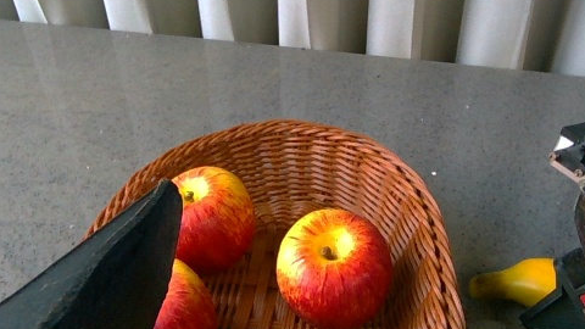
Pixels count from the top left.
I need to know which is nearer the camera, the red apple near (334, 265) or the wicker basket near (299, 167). The red apple
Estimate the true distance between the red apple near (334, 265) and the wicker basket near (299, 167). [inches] 5.7 in
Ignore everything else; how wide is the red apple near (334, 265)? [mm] 70 mm
